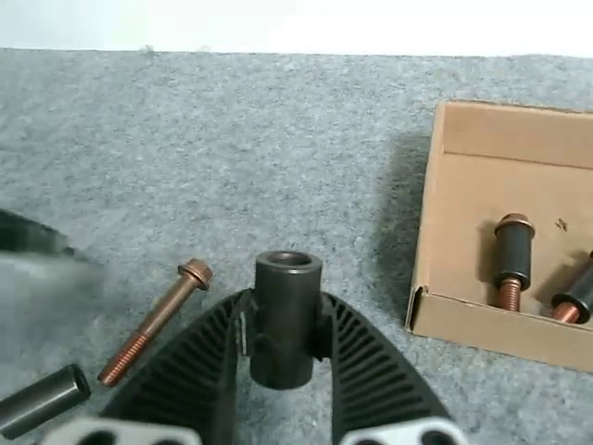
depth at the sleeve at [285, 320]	11.0 centimetres.
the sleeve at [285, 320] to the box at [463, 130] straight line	22.8 centimetres.
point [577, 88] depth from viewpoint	36.0 centimetres.
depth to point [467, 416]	18.1 centimetres.
